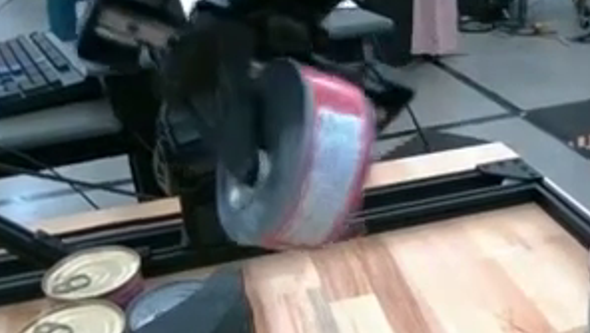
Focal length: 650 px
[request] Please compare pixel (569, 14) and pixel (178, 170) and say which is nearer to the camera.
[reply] pixel (178, 170)
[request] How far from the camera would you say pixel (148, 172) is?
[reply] 96.3cm
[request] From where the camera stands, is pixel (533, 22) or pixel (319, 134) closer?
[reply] pixel (319, 134)
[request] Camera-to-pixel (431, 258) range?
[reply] 65.4cm
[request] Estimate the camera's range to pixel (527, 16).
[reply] 475.5cm
